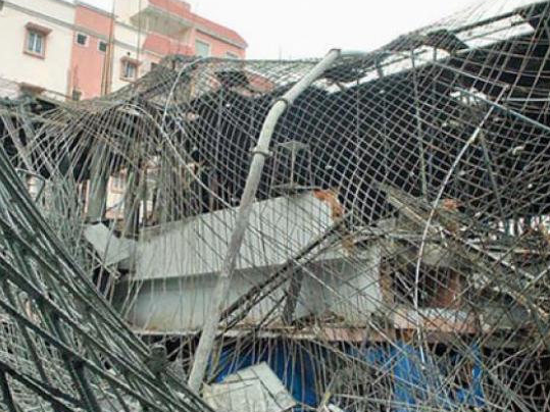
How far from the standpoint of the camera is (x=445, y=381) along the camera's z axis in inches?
102

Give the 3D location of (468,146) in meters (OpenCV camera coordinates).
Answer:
(1.07, -0.33, 3.07)

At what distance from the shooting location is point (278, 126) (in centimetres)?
362

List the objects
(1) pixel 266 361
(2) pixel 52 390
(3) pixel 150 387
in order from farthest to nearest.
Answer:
(1) pixel 266 361, (3) pixel 150 387, (2) pixel 52 390

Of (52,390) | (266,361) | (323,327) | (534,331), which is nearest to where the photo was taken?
(52,390)

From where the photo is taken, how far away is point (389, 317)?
3.09 meters

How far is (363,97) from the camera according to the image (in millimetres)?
3618

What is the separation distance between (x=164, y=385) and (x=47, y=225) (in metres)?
0.48

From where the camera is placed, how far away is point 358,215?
3.23m

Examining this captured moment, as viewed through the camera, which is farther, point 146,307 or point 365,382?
point 146,307

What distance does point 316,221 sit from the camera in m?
3.52

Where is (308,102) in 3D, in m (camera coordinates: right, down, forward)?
(0.23, -0.70, 3.77)

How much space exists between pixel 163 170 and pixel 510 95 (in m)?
2.21

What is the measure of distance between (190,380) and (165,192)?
164 cm

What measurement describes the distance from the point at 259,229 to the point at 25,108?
9.90 ft

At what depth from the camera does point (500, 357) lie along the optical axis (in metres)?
3.01

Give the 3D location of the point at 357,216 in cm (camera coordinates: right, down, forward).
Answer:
(48, 6, 323)

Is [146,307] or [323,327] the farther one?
[146,307]

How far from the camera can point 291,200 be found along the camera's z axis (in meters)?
3.61

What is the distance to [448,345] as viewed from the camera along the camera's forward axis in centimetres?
297

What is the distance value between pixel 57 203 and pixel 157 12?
555 inches

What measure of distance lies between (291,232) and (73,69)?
16011mm

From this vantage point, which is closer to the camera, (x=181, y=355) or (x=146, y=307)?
(x=181, y=355)
